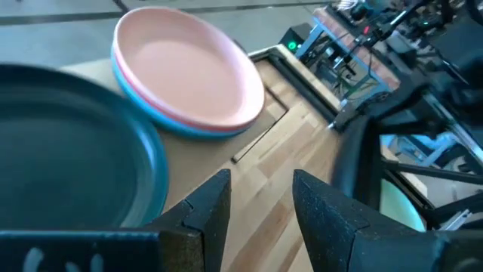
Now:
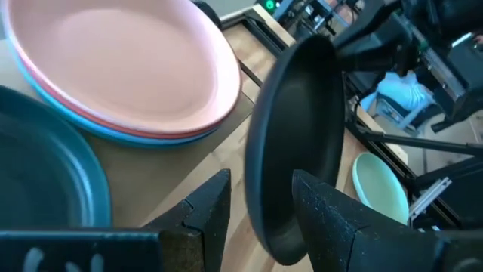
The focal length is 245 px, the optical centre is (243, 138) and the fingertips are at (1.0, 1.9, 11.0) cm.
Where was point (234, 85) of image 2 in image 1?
[260, 97]
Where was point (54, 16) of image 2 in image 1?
[139, 39]
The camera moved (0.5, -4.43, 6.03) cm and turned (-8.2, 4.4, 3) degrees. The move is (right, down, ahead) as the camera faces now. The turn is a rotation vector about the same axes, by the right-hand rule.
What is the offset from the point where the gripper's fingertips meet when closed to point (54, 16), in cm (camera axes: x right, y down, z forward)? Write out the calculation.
Same point in image 1: (139, 39)
Lens distortion: small
Corrected for the turn = (139, 39) rotated by (8.2, -4.4, -3) degrees = (101, -3)
Parallax in x = 101 - 54 = 47 px
Pixels from centre = 101 - 243 = -142 px
Depth = (focal length * move right - pixels from centre * move ahead) / parallax = (245 * 0.5 - (-142) * 6.03) / 47 = (122.5 - (-856.26)) / 47 = 978.76 / 47 = 20.8 cm
Right of the camera ≈ -16.2 cm
Down from the camera ≈ -10.5 cm
Offset = (right, down, depth) - fingertips = (-16.2, -10.5, 20.8) - (1.0, 1.9, 11.0) = (-17.2, -12.4, 9.8) cm
Between the fingers? no
